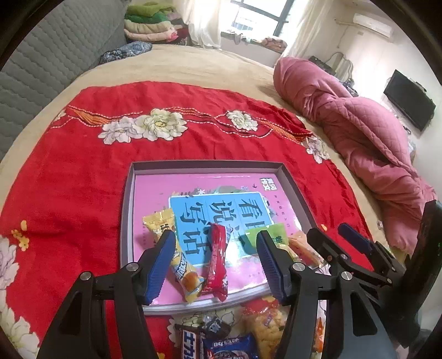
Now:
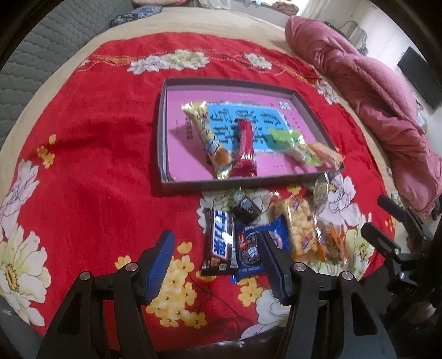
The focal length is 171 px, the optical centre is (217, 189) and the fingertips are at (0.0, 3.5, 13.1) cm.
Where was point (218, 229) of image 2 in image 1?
[187, 349]
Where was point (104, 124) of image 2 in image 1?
[68, 222]
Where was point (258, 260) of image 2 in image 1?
out of view
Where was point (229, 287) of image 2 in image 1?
out of view
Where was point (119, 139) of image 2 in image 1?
[85, 240]
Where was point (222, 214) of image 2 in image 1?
[191, 336]
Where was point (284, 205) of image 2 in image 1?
[254, 324]
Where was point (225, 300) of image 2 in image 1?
out of view
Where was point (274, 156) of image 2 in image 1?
[251, 263]
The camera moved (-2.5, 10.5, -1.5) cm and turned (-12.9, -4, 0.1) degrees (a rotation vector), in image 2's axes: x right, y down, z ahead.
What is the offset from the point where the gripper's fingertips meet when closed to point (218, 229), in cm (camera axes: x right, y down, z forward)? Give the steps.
Same point in image 1: (187, 349)
Lens distortion: too large to triangulate
Estimated depth: about 18.0 cm
Right of the camera: about 0.1 cm
Down from the camera: about 4.4 cm
Offset = (right, down, depth) - fingertips = (0.1, 4.4, 18.0) - (0.0, 3.5, 13.1) = (0.1, 0.9, 4.9) cm
Would the fingertips close on that exact spot? no
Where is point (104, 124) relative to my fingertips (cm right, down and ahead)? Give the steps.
Same point in image 1: (68, 222)
Lens distortion: too large to triangulate
Estimated depth: about 20.7 cm
Right of the camera: about -17.5 cm
Down from the camera: about -10.0 cm
Offset = (right, down, depth) - fingertips = (-17.5, -10.0, 20.7) - (0.0, 3.5, 13.1) = (-17.5, -13.5, 7.6) cm
Would the fingertips close on that exact spot? no
